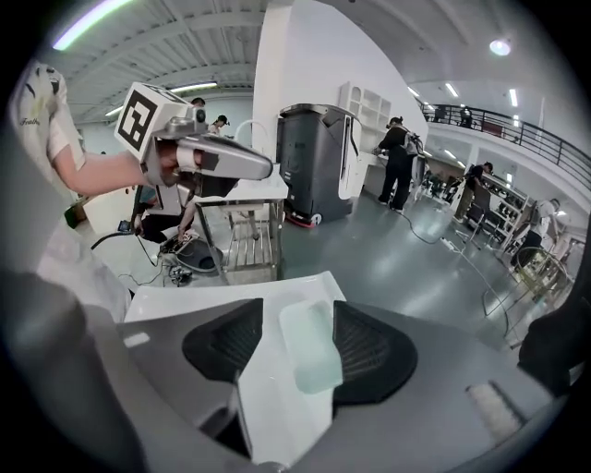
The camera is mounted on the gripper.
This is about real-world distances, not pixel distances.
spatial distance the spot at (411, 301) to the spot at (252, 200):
1152 mm.
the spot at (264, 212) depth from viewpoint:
1442 mm.
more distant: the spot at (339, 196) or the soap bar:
The spot at (339, 196).
